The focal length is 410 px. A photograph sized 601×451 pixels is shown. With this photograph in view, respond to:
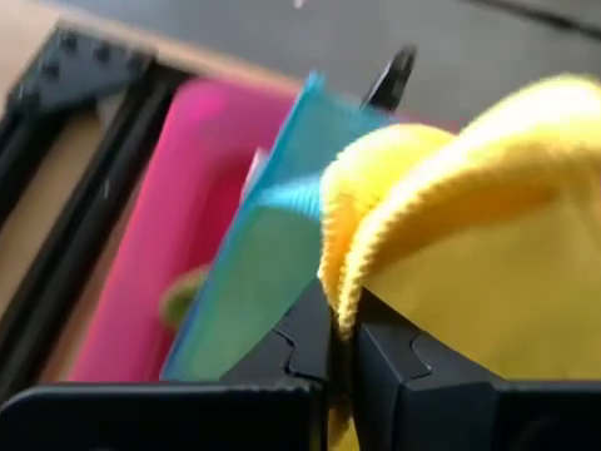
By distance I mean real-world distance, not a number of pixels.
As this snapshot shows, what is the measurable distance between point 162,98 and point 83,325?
5.15 inches

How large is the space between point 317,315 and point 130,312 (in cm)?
13.9

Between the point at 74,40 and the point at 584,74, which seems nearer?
the point at 74,40

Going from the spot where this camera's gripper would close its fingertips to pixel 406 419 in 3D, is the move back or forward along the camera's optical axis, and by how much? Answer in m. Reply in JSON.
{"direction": "back", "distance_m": 0.052}

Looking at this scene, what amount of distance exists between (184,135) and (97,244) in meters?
0.076

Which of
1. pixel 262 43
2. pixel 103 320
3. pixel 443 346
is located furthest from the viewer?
pixel 262 43

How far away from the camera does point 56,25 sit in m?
0.240

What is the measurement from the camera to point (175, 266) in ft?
0.686

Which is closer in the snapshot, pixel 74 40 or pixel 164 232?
pixel 164 232

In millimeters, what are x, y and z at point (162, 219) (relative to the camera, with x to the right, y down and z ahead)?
(-66, -3, 194)

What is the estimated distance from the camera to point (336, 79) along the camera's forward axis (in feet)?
4.327

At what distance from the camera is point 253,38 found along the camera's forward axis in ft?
4.420

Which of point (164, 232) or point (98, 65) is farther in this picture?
point (98, 65)

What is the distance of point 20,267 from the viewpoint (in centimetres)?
20.8

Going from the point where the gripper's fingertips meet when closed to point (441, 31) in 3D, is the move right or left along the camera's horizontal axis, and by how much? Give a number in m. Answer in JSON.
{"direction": "right", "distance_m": 0.492}

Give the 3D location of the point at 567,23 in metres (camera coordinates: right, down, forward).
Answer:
(1.011, -0.764, 1.518)

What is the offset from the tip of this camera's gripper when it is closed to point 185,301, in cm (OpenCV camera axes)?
(-6.6, 1.7, 8.7)

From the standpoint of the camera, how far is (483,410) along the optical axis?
3.8 cm

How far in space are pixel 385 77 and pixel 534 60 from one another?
1526 mm

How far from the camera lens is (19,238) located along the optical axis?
21.3cm

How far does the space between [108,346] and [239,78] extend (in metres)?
0.169

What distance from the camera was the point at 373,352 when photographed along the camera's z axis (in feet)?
0.231

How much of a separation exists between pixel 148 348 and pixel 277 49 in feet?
4.303

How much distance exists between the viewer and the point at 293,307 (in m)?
0.086

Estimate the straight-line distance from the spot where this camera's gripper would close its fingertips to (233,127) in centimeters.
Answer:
12.4

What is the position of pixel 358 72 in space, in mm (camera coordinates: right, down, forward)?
(192, -505, 1338)

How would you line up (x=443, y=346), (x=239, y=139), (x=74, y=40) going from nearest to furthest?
(x=443, y=346) < (x=239, y=139) < (x=74, y=40)
